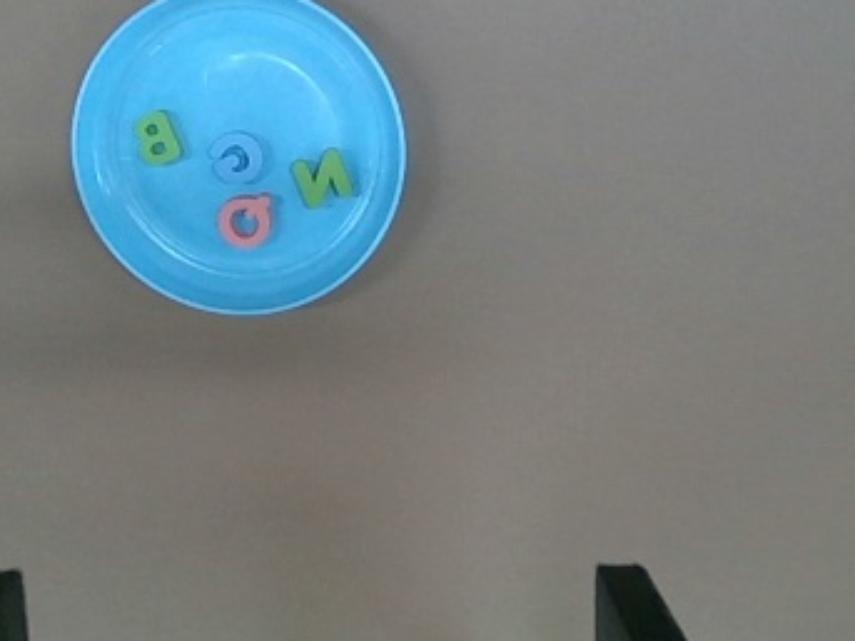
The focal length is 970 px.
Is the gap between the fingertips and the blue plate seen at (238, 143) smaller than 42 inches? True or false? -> True.
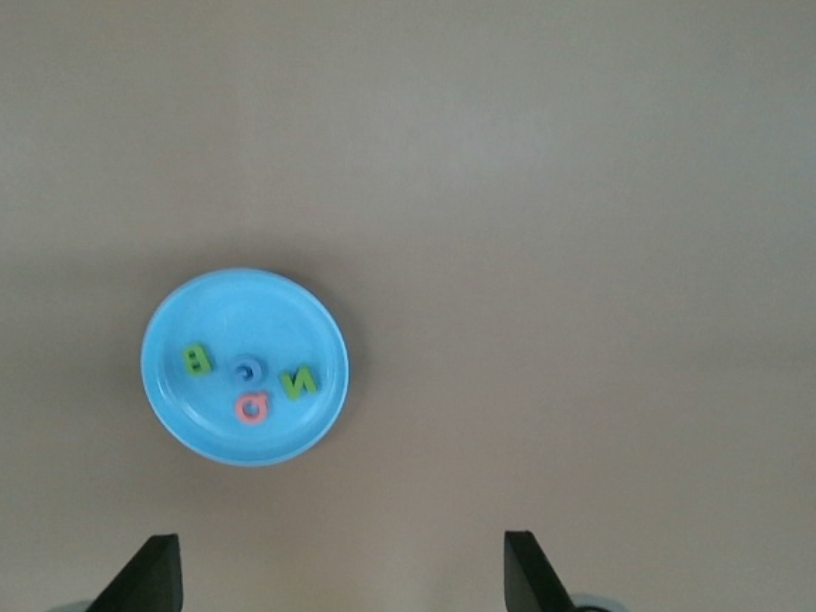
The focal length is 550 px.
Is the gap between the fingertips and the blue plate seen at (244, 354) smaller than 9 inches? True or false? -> False.
